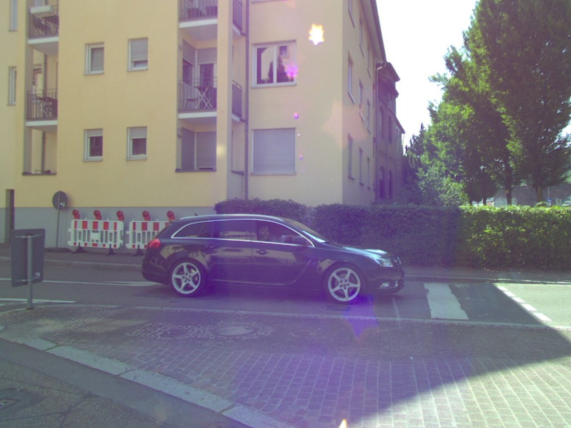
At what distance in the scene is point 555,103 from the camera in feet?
48.2

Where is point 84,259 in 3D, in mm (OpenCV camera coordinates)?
(-5841, 1272, 13285)

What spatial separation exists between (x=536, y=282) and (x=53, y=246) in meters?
14.2

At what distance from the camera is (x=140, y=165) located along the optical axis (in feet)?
46.2

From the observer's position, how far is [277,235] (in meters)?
8.74

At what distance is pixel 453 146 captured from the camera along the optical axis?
25.1m

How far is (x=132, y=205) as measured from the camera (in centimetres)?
1419

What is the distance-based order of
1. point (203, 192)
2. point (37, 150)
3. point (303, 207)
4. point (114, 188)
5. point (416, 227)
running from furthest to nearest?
1. point (37, 150)
2. point (114, 188)
3. point (203, 192)
4. point (303, 207)
5. point (416, 227)

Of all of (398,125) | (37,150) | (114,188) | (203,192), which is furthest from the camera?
(398,125)

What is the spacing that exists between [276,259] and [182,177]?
7181 millimetres

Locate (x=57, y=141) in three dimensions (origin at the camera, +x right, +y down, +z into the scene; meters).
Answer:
(-8.36, -2.62, 16.63)

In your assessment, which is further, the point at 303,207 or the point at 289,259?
the point at 303,207

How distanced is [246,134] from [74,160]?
18.7 ft

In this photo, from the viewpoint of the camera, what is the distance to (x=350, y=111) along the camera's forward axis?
612 inches

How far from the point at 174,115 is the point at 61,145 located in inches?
163

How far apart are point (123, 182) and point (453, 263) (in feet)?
33.2

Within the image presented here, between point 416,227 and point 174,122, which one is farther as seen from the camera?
point 174,122

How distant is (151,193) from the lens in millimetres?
13972

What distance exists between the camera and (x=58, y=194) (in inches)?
577

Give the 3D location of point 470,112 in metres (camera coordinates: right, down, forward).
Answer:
(8.34, -4.45, 19.67)

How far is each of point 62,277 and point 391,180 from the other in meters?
23.6

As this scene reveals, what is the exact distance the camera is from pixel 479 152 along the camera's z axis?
22.1 metres
